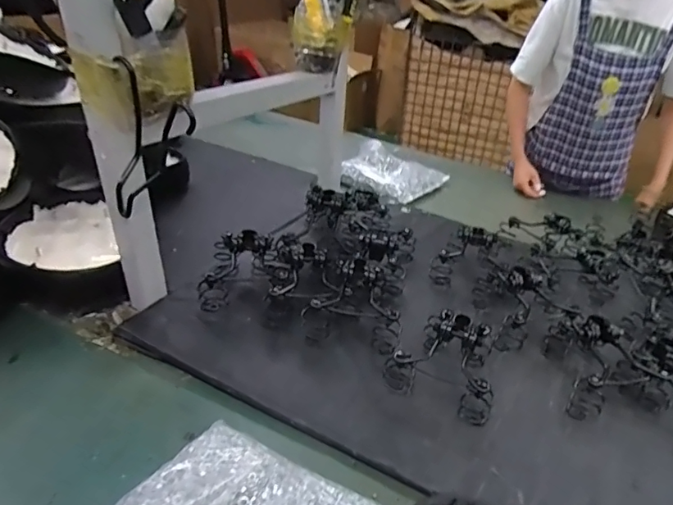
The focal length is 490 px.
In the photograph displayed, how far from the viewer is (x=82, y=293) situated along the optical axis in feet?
2.611

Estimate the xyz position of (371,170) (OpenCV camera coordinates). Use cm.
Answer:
(9.8, -20.2, 127.0)

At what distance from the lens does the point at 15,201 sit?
805 millimetres

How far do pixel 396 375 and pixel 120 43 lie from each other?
533mm

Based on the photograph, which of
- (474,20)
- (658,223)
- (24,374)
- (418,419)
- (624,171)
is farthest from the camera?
(474,20)

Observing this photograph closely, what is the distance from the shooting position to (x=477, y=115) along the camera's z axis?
2227mm

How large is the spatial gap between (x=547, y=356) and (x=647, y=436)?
179 mm

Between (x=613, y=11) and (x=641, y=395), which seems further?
(x=613, y=11)

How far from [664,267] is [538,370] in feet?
1.045

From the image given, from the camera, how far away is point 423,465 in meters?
0.562

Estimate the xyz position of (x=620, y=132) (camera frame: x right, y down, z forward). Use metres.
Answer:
(0.729, -0.303, 1.212)

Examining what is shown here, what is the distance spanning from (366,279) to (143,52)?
40.9cm

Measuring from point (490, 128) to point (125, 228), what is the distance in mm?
1890

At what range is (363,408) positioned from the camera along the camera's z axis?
634 millimetres

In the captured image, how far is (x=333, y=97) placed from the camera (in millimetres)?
1075

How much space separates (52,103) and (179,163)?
0.748 feet

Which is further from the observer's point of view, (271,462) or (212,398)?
(212,398)

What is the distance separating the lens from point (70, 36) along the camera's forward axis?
617mm

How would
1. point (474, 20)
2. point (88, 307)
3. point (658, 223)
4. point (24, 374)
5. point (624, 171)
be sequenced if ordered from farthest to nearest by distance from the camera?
point (474, 20), point (624, 171), point (658, 223), point (88, 307), point (24, 374)

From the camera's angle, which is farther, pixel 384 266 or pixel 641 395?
pixel 384 266

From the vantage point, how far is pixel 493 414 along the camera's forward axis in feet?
2.047

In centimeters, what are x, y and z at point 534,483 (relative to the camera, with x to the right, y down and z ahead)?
(24.1, 28.0, 53.7)

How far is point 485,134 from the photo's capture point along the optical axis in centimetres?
224.7
